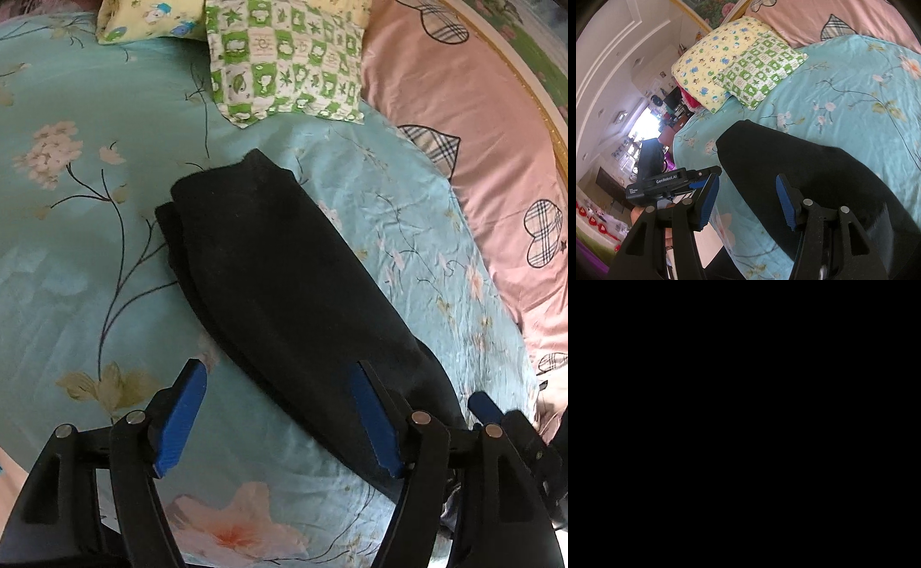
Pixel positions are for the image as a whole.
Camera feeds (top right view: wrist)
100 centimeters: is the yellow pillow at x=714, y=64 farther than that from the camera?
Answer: no
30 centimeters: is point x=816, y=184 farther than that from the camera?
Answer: no
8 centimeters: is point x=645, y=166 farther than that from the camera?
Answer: yes
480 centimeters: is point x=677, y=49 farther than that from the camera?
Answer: no
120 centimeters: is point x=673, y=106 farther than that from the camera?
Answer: yes
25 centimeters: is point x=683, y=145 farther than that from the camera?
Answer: yes
